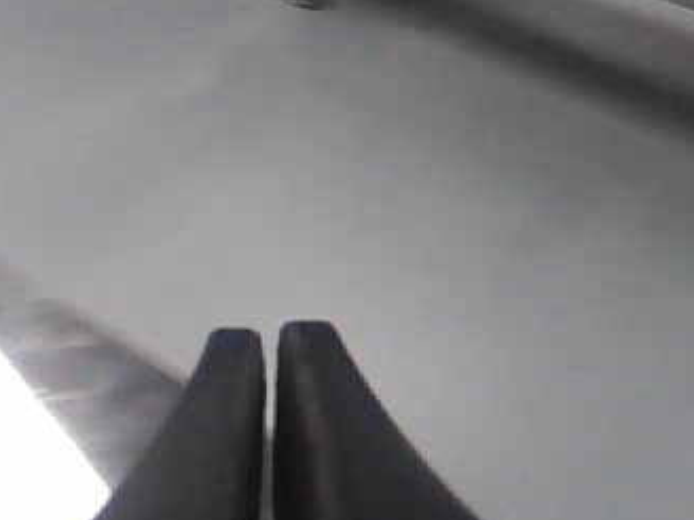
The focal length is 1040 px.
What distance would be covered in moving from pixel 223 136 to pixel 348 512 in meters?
2.00

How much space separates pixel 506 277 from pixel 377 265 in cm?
22.5

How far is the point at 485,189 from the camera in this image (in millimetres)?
2052

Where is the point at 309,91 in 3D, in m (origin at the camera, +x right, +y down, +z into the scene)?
(-0.079, -0.363, 2.238)

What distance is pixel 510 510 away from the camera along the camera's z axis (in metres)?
1.46

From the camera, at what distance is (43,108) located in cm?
203.1

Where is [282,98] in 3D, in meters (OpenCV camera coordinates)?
(-0.136, -0.343, 2.197)

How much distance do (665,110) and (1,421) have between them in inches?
86.51

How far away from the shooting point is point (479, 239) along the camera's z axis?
6.292ft

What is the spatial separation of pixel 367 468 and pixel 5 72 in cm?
218.7

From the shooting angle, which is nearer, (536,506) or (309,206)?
(536,506)

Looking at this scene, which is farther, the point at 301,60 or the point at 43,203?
the point at 301,60

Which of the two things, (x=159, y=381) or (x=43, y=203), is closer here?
(x=159, y=381)

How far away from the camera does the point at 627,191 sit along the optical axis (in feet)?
6.97

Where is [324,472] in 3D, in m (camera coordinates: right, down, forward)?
(-0.002, 0.017, 0.087)

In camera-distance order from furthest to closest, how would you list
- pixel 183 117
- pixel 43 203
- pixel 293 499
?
pixel 183 117
pixel 43 203
pixel 293 499

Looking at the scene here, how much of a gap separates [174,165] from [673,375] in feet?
3.06

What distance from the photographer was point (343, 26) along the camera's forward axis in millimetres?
2510

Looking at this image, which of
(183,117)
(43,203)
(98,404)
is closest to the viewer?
(98,404)

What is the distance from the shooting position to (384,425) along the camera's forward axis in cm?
9.4

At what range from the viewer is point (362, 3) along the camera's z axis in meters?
2.62

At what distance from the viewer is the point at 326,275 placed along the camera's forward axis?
177.6cm

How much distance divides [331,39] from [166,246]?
2.883 feet
